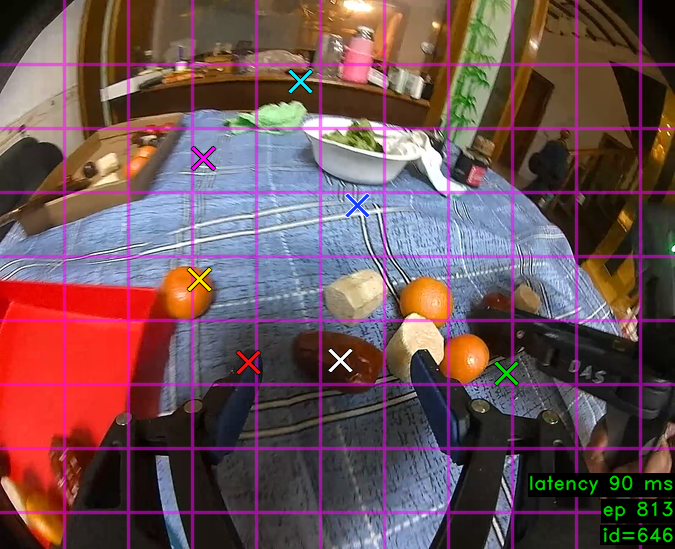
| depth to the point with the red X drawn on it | 98 mm |
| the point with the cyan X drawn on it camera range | 551 mm |
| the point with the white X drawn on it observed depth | 121 mm |
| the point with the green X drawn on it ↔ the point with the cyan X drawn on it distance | 775 mm |
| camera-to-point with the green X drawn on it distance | 155 mm |
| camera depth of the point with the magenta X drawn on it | 291 mm |
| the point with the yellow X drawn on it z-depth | 141 mm |
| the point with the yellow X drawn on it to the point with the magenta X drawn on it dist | 247 mm |
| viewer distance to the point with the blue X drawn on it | 219 mm |
